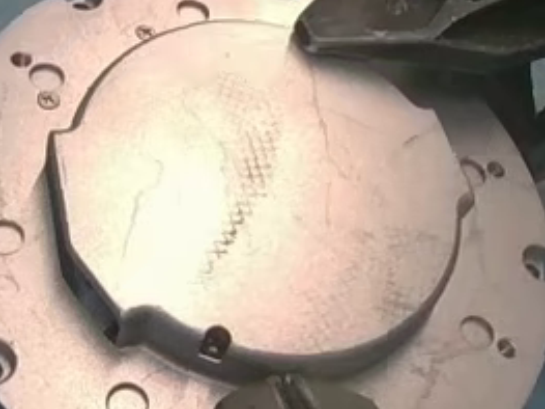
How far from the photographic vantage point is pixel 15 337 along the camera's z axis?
0.312 ft

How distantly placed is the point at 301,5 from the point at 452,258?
5.0cm

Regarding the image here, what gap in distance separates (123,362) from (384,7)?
70 millimetres

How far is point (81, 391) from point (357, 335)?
0.116 ft

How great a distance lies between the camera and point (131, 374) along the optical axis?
0.320ft

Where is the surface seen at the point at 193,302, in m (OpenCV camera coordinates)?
(-0.010, 0.012, 0.100)

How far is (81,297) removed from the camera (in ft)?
0.329

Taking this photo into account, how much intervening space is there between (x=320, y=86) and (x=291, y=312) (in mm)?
39

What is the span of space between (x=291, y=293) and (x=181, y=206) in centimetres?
1.8

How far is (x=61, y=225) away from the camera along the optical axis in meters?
0.103

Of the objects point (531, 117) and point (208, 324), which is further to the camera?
point (531, 117)

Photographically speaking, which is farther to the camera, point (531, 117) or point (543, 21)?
point (531, 117)

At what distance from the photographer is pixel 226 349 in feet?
0.323

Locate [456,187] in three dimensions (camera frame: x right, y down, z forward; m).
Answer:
(0.026, -0.002, 0.122)

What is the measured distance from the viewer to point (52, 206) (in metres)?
0.106

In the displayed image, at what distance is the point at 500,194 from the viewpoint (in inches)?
5.05

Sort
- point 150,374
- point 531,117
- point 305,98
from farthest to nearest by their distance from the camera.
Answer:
point 531,117 → point 305,98 → point 150,374

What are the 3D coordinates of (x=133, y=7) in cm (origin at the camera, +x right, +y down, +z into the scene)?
(-2.2, -3.0, 13.1)

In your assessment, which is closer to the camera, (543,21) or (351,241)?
(351,241)

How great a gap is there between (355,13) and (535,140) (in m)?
0.061

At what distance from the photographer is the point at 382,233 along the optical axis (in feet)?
0.372

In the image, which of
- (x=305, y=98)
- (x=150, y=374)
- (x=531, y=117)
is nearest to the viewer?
(x=150, y=374)

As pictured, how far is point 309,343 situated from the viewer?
10.1cm
